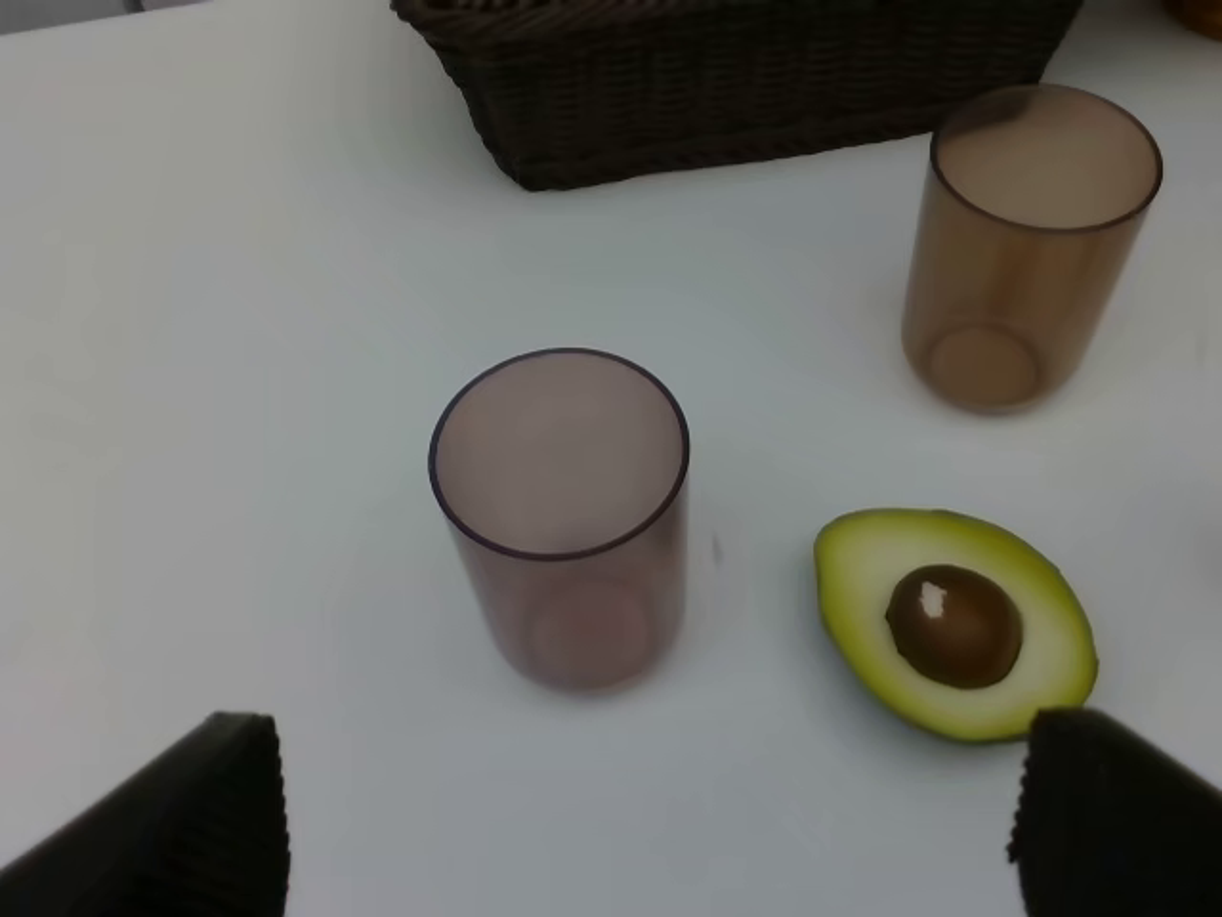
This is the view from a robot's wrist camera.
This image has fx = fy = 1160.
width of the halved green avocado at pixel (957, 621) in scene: 7.6 cm
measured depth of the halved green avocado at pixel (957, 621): 34.0 cm
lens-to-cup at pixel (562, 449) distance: 37.1 cm
